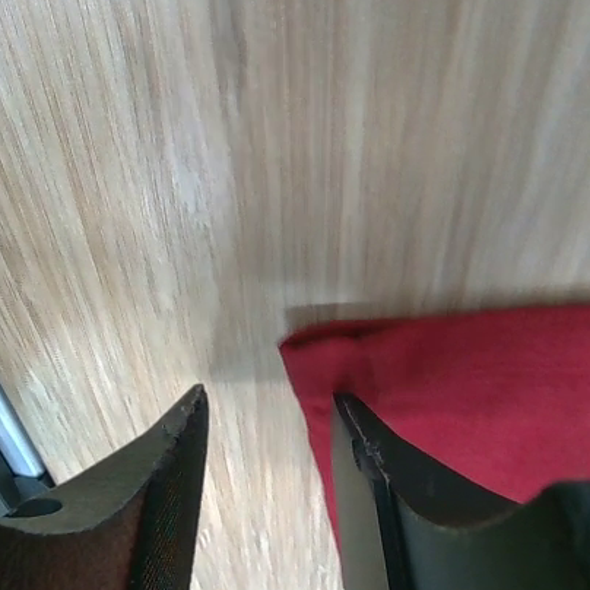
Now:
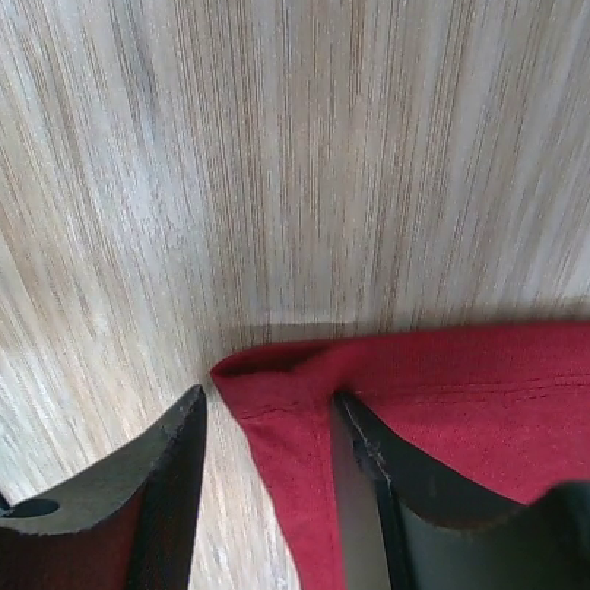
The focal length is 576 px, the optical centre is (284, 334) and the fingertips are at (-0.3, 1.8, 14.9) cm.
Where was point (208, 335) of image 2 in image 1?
[273, 313]
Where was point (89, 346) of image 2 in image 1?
[152, 324]
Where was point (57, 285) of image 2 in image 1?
[126, 260]
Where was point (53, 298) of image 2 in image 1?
[120, 274]
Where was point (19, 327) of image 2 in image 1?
[84, 303]
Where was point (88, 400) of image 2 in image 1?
[145, 379]
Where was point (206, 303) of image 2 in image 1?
[274, 281]
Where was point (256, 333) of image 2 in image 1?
[321, 312]
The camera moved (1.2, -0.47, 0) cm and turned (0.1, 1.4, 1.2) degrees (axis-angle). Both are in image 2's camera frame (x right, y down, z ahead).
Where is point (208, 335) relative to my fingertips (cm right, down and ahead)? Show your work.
Match in image 1: (273, 313)
Lens distortion: small
With the camera's turn undone = (273, 313) rotated by (-0.1, -1.4, -1.2) degrees = (258, 314)
Disparity in x = 258 - 208 = 50 px
Pixels from centre = 258 - 284 = -26 px
Depth = (focal length * move right - pixels from centre * move ahead) / disparity = (576 * 1.2 - (-26) * 0) / 50 = (691.2 - 0) / 50 = 691.2 / 50 = 13.8 cm
Right of the camera = (x - centre x) * depth / focal length = (208 - 284) * 13.8 / 576 = -1.8 cm
Down from the camera = (y - centre y) * depth / focal length = (335 - 334) * 13.8 / 576 = 0.0 cm
From the fingertips = (right, down, depth) - fingertips = (-1.8, 0.0, 13.8) - (-0.3, 1.8, 14.9) = (-1.5, -1.8, -1.1) cm
Between the fingers? no
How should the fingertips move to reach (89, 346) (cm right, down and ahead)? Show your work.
Match in image 1: (152, 324)
Lens distortion: small
With the camera's turn undone = (152, 324) rotated by (-0.1, -1.4, -1.2) degrees = (137, 328)
Disparity in x = 137 - 89 = 48 px
Pixels from centre = 137 - 284 = -147 px
Depth = (focal length * move right - pixels from centre * move ahead) / disparity = (576 * 1.2 - (-147) * 0) / 48 = (691.2 - 0) / 48 = 691.2 / 48 = 14.4 cm
Right of the camera = (x - centre x) * depth / focal length = (89 - 284) * 14.4 / 576 = -4.9 cm
Down from the camera = (y - centre y) * depth / focal length = (346 - 334) * 14.4 / 576 = 0.3 cm
From the fingertips = (right, down, depth) - fingertips = (-4.9, 0.3, 14.4) - (-0.3, 1.8, 14.9) = (-4.6, -1.5, -0.5) cm
Between the fingers? maybe
